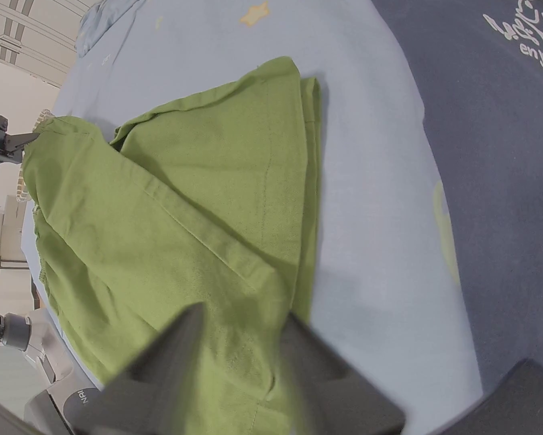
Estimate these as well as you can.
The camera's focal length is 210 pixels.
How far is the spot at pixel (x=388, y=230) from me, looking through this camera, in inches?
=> 3.7 in
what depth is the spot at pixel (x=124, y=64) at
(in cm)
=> 24.7 cm
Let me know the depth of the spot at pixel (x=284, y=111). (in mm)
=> 113 mm
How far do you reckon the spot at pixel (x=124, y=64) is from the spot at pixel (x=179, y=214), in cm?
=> 35.3 cm
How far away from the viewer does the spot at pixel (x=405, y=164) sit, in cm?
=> 9.4 cm
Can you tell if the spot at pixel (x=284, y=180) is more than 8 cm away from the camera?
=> Yes
